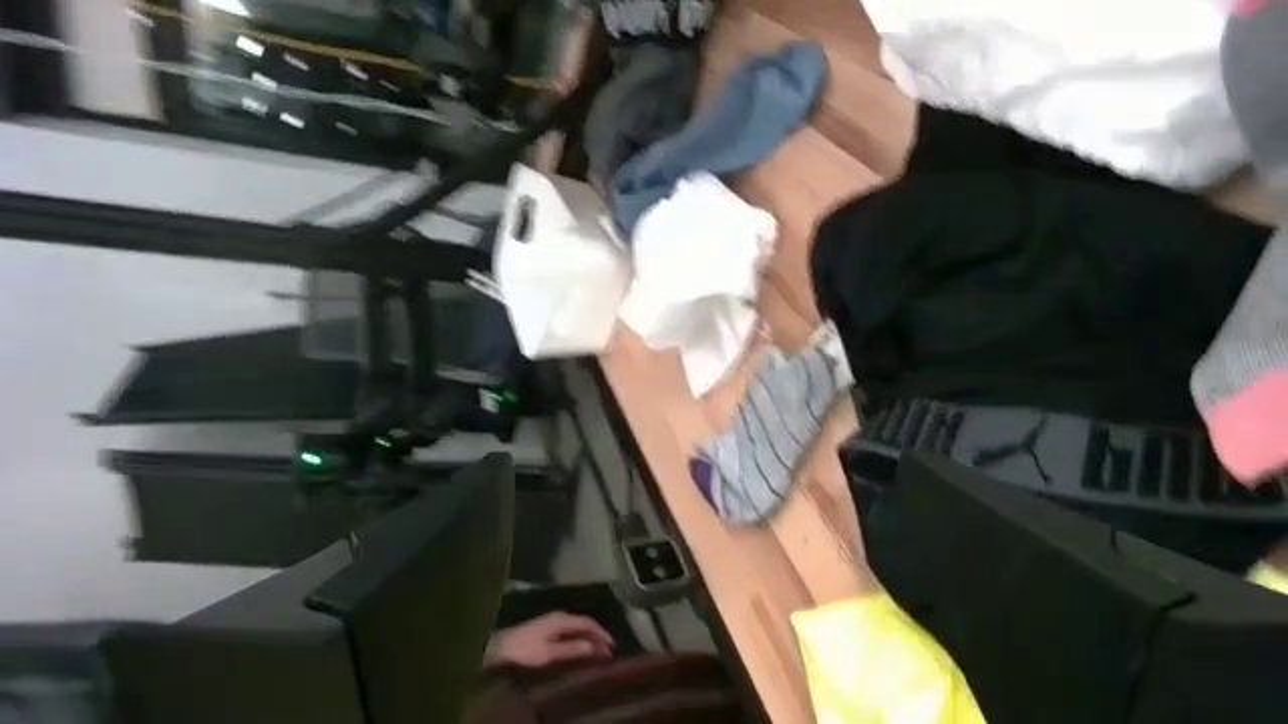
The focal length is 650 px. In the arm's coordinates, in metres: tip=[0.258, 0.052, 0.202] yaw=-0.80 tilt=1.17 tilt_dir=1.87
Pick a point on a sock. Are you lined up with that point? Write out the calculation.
Sock: pixel (745, 463)
Going straight down, the gripper lands at: (1270, 446)
Error right in the picture ≈ -0.286 m
Error up in the picture ≈ -0.026 m
Picture right, in the arm's axes = (cos(yaw), sin(yaw)) = (cos(-0.80), sin(-0.80)) = (0.697, -0.717)
Picture up, in the arm's axes = (-sin(yaw), cos(yaw)) = (0.717, 0.697)
Move = error right × picture right + error up × picture up = -0.286 × (0.697, -0.717) + (-0.026) × (0.717, 0.697) = (-0.218, 0.187) m
Target = tip + move = (0.258, 0.052) + (-0.218, 0.187) = (0.040, 0.239) m
Distance to move = √((-0.218)² + 0.187²) = 0.287 m
Lined up (within 0.02 m)? 0.287 ≥ 0.02, so no
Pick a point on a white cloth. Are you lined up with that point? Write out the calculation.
White cloth: pixel (705, 238)
Going straight down, the gripper lands at: (1270, 446)
Error right in the picture ≈ -0.268 m
Error up in the picture ≈ 0.121 m
Picture right, in the arm's axes = (cos(yaw), sin(yaw)) = (cos(-0.80), sin(-0.80)) = (0.697, -0.717)
Picture up, in the arm's axes = (-sin(yaw), cos(yaw)) = (0.717, 0.697)
Move = error right × picture right + error up × picture up = -0.268 × (0.697, -0.717) + 0.121 × (0.717, 0.697) = (-0.100, 0.276) m
Target = tip + move = (0.258, 0.052) + (-0.100, 0.276) = (0.158, 0.328) m
Distance to move = √((-0.100)² + 0.276²) = 0.294 m
Lined up (within 0.02 m)? 0.294 ≥ 0.02, so no
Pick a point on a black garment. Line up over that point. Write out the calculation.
Black garment: pixel (1031, 278)
Going straight down, the gripper lands at: (1270, 446)
Error right in the picture ≈ -0.074 m
Error up in the picture ≈ 0.063 m
Picture right, in the arm's axes = (cos(yaw), sin(yaw)) = (cos(-0.80), sin(-0.80)) = (0.697, -0.717)
Picture up, in the arm's axes = (-sin(yaw), cos(yaw)) = (0.717, 0.697)
Move = error right × picture right + error up × picture up = -0.074 × (0.697, -0.717) + 0.063 × (0.717, 0.697) = (-0.006, 0.097) m
Target = tip + move = (0.258, 0.052) + (-0.006, 0.097) = (0.252, 0.149) m
Distance to move = √((-0.006)² + 0.097²) = 0.097 m
Already lined up (within 0.02 m)? 0.097 ≥ 0.02, so no
